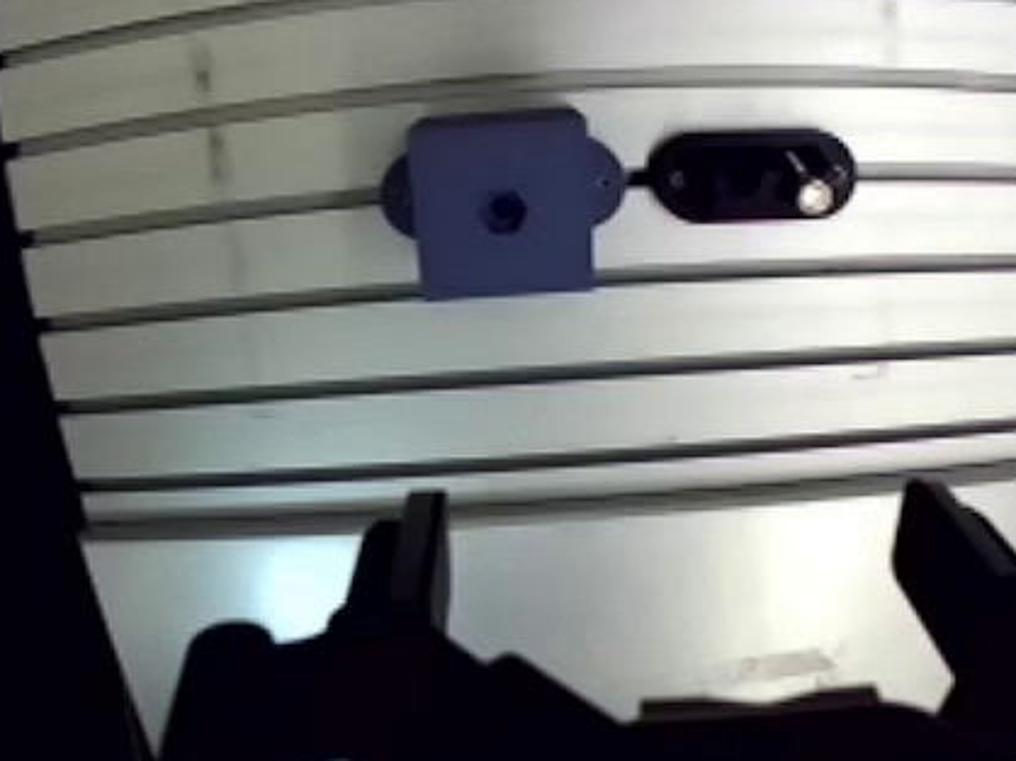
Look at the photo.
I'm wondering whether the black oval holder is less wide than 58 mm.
Yes
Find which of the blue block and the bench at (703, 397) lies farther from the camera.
The more distant is the bench.
